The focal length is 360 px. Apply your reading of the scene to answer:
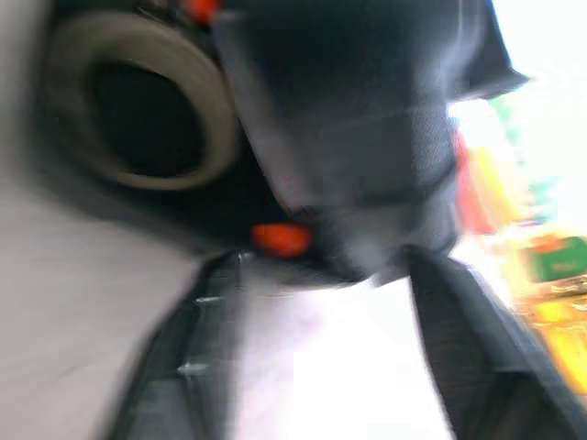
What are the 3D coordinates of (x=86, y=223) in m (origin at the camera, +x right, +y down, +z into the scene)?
(-0.055, 0.001, 0.099)

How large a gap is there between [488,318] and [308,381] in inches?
3.81

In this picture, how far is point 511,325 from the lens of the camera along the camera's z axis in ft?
0.209

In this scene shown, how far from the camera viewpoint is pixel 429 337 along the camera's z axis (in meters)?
0.080

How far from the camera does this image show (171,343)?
6.2cm

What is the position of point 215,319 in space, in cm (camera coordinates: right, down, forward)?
(-1.4, 1.9, 7.1)

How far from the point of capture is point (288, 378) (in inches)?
5.38

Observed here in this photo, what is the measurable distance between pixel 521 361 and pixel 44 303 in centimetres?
10.1

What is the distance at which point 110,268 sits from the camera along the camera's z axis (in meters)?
0.099

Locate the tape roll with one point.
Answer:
(138,111)

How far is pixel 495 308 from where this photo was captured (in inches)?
2.68

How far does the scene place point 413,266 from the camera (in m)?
0.092

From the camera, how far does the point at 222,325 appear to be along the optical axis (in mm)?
72
